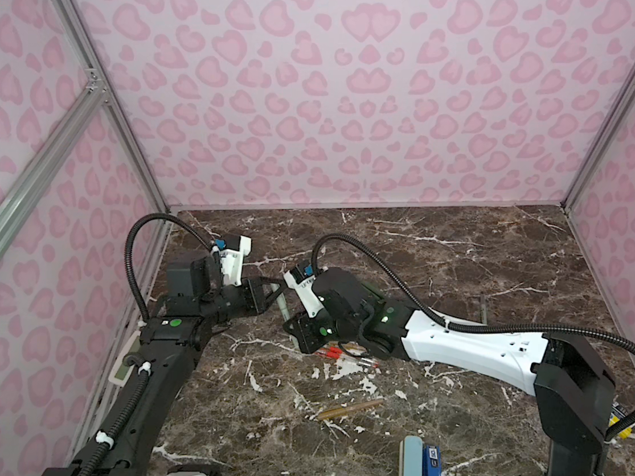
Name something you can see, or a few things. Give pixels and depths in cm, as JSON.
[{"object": "brown pen", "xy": [324, 415], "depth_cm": 85.7}]
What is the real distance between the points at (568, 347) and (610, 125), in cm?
79.0
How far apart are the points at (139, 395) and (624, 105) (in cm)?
113.3
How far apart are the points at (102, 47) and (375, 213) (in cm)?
75.7
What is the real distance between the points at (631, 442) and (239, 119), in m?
1.096
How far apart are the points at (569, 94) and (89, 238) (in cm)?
115.2
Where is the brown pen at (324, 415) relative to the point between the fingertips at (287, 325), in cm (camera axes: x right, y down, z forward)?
6.7, 18.9, 4.6
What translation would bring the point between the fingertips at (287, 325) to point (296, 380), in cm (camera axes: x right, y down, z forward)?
0.5, 13.4, 9.7
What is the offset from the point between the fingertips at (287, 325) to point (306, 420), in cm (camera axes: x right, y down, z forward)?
3.1, 19.9, 4.6
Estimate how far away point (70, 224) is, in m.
0.882
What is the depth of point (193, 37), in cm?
90.3
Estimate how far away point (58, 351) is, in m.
0.845
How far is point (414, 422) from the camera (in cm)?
85.0
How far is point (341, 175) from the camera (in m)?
1.188
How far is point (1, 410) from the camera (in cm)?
70.8
